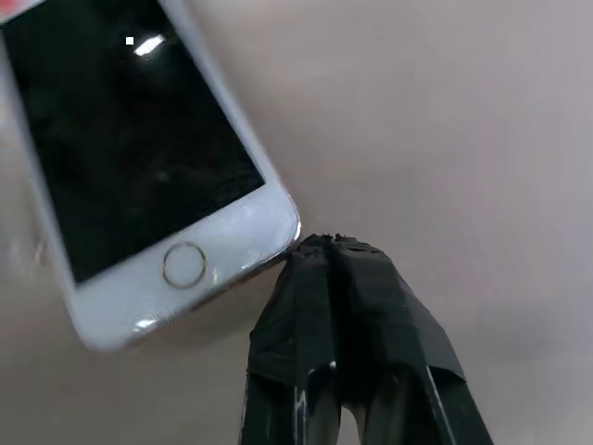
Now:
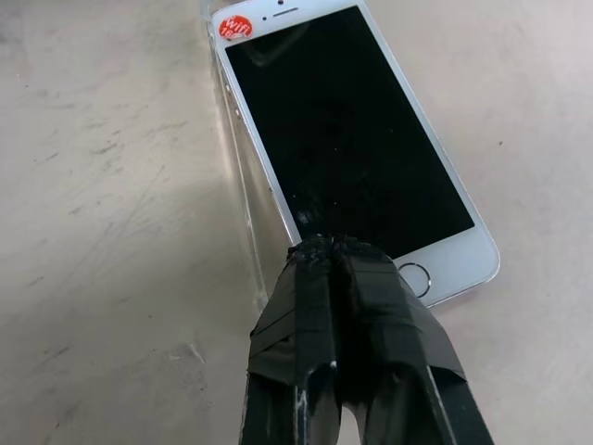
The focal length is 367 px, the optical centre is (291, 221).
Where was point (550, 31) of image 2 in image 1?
out of view
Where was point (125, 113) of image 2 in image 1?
out of view
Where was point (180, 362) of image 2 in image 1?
out of view
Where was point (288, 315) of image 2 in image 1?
on the gripper
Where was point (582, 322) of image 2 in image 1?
hidden
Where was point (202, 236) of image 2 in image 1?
out of view
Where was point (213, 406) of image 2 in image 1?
out of view
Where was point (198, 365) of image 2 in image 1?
out of view
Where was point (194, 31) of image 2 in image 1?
out of view
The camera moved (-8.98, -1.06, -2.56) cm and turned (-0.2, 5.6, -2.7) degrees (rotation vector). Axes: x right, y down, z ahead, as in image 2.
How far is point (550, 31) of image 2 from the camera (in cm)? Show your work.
Same point in image 1: out of view, so can't triangulate
Depth ~ 15.4 cm
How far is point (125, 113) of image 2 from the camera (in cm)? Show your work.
Same point in image 1: out of view, so can't triangulate
Depth ~ 12.3 cm
